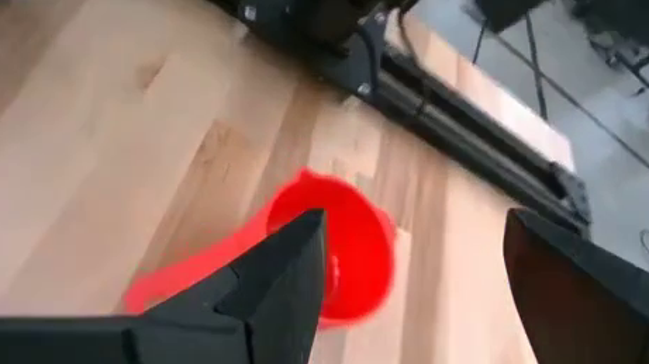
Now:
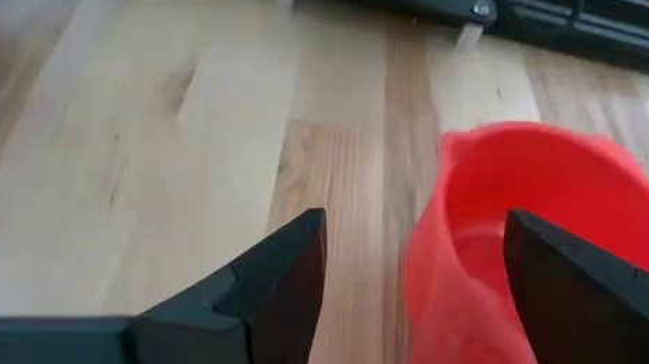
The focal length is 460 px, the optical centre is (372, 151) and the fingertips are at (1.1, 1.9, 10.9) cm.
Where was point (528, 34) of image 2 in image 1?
[391, 112]
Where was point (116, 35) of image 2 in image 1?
[115, 24]
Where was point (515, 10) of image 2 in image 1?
[387, 95]
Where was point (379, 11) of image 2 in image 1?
[298, 64]
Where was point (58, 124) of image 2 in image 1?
[65, 74]
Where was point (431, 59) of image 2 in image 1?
[321, 108]
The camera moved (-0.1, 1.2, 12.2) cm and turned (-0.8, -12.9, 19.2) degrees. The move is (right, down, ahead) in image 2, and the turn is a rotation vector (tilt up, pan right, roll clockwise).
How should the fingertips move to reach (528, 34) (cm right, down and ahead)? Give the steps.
In image 1: (391, 112)
Lens distortion: small
Without the rotation = (391, 112) rotated by (0.8, 12.9, -19.2) degrees = (480, 82)
Parallax in x = 480 - 528 = -48 px
Pixels from centre = 480 - 372 = 108 px
Depth = (focal length * move right - pixels from centre * move ahead) / parallax = (460 * (-0.1) - 108 * 12.2) / (-48) = (-46 - 1317.6) / (-48) = -1363.6 / (-48) = 28.4 cm
Right of the camera = (x - centre x) * depth / focal length = (528 - 372) * 28.4 / 460 = 9.6 cm
Down from the camera = (y - centre y) * depth / focal length = (34 - 151) * 28.4 / 460 = -7.2 cm
Offset = (right, down, depth) - fingertips = (9.6, -7.2, 28.4) - (1.1, 1.9, 10.9) = (8.5, -9.1, 17.5) cm
Would closing now pinch that exact spot? no
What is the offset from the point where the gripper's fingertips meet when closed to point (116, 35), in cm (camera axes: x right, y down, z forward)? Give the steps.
In image 1: (115, 24)
Lens distortion: small
Without the rotation = (115, 24) rotated by (0.8, 12.9, -19.2) degrees = (211, 97)
Parallax in x = 211 - 116 = 95 px
Pixels from centre = 211 - 372 = -161 px
Depth = (focal length * move right - pixels from centre * move ahead) / parallax = (460 * (-0.1) - (-161) * 12.2) / 95 = (-46 - (-1964.2)) / 95 = 1918.2 / 95 = 20.2 cm
Right of the camera = (x - centre x) * depth / focal length = (116 - 372) * 20.2 / 460 = -11.2 cm
Down from the camera = (y - centre y) * depth / focal length = (35 - 151) * 20.2 / 460 = -5.1 cm
Offset = (right, down, depth) - fingertips = (-11.2, -5.1, 20.2) - (1.1, 1.9, 10.9) = (-12.3, -7.0, 9.3) cm
Would closing now pinch that exact spot? no
